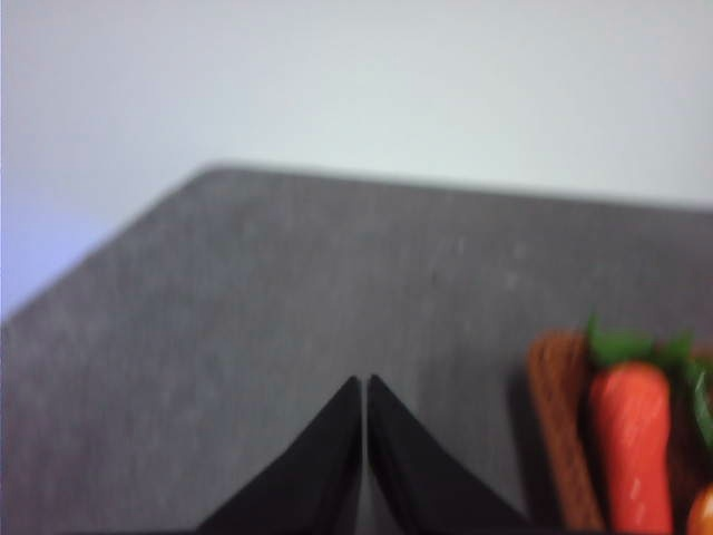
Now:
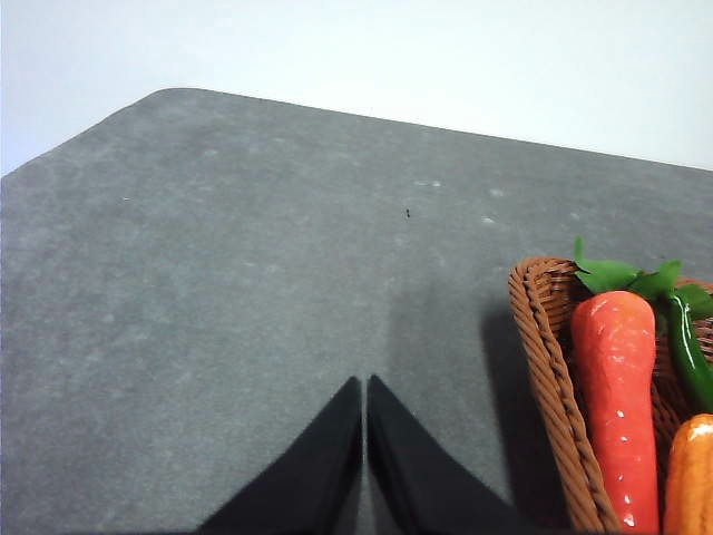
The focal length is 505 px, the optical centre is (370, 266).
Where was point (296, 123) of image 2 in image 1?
[327, 193]
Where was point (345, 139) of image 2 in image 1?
[373, 206]
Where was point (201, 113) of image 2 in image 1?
[240, 191]
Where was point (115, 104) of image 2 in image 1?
[164, 185]
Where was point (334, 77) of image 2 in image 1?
[361, 149]
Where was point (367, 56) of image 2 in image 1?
[390, 128]
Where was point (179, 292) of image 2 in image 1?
[227, 370]
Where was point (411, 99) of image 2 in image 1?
[434, 164]
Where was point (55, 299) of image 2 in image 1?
[119, 383]
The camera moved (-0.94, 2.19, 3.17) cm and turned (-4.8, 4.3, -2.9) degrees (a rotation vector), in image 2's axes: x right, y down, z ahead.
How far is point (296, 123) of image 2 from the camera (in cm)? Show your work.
Match in image 1: (327, 193)
Lens distortion: small
With the camera's turn undone = (327, 193) rotated by (4.8, -4.3, 2.9) degrees = (292, 145)
Disparity in y = 145 - 123 = 22 px
Pixels from centre = 145 - 266 = -121 px
Depth = (focal length · move down - pixels from centre · move ahead) / disparity = (505 · 2.19 - (-121) · 3.17) / 22 = (1105.95 - (-383.57)) / 22 = 1489.52 / 22 = 67.7 cm
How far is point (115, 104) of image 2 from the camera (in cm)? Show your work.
Match in image 1: (164, 185)
Lens distortion: small
With the camera's turn undone = (164, 185) rotated by (4.8, -4.3, 2.9) degrees = (120, 125)
Disparity in y = 125 - 104 = 21 px
Pixels from centre = 125 - 266 = -141 px
Depth = (focal length · move down - pixels from centre · move ahead) / disparity = (505 · 2.19 - (-141) · 3.17) / 21 = (1105.95 - (-446.97)) / 21 = 1552.92 / 21 = 73.9 cm
